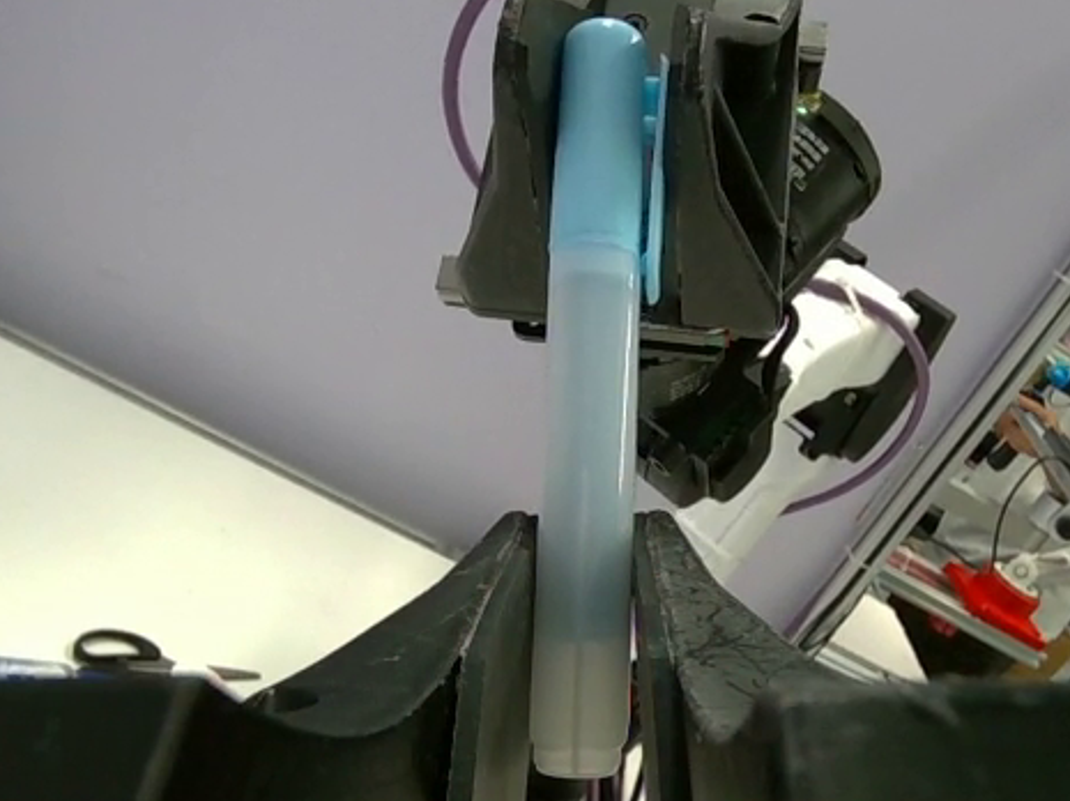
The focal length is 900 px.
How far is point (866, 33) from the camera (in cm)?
73.7
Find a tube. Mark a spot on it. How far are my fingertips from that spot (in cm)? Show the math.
Where the fingertips would meet: pixel (585, 523), depth ≈ 14.9 cm
Tube: pixel (585, 525), depth ≈ 13.4 cm
Ahead = object depth - fingertip depth = 13.4 - 14.9 = -1.5 cm
Right of the fingertips ≈ 0.1 cm
Down from the fingertips ≈ -0.1 cm
Total distance = sqrt(ahead^2 + right^2 + down^2) = sqrt((-1.5)^2 + 0.1^2 + (-0.1)^2) = 1.5 cm
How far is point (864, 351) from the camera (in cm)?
48.4
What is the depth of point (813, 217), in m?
0.297
